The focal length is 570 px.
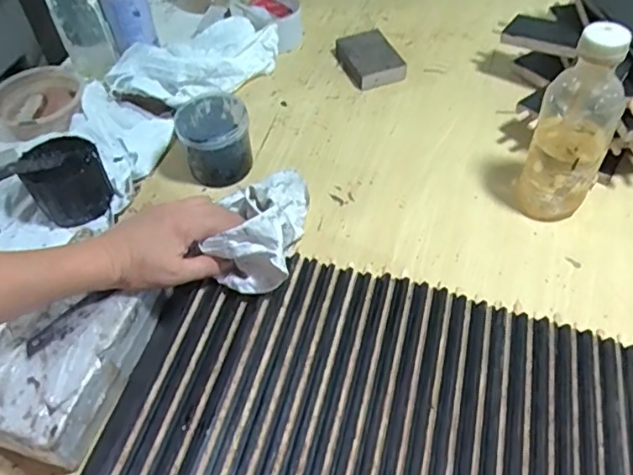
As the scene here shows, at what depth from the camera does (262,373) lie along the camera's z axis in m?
0.479

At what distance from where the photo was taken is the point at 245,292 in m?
0.521

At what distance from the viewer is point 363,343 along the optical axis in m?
0.494

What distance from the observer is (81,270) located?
0.461 meters

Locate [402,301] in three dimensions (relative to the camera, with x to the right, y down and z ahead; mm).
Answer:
(79, 59, 519)

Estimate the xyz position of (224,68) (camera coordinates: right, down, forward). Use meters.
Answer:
(-0.127, -0.234, 0.786)

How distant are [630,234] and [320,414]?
407 mm

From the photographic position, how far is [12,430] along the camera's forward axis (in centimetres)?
43.9

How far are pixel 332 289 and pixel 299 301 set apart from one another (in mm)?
34

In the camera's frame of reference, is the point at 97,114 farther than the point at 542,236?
Yes

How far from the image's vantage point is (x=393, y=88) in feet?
2.603

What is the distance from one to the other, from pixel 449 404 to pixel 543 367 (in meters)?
0.087

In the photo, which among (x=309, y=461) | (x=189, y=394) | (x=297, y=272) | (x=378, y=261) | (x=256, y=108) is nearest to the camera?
(x=309, y=461)

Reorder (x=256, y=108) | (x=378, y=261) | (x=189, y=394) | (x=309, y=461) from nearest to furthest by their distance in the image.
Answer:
1. (x=309, y=461)
2. (x=189, y=394)
3. (x=378, y=261)
4. (x=256, y=108)

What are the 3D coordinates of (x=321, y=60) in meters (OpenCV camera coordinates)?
(0.007, -0.264, 0.845)

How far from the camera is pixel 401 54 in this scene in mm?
847

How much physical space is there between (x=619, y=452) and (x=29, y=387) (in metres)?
0.460

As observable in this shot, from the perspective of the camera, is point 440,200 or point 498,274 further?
point 440,200

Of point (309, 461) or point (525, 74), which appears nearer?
point (309, 461)

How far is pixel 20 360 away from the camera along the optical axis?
47.0cm

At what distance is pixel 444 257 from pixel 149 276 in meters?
0.306

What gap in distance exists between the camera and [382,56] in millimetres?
839

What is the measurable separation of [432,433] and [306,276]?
7.19 inches
